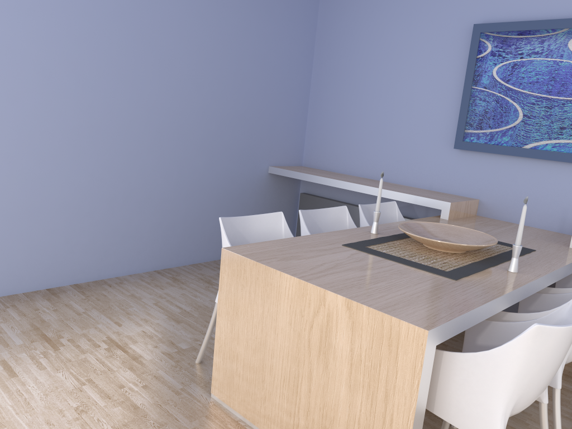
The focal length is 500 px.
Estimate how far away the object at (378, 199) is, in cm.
273.5
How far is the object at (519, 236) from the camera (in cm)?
222.0
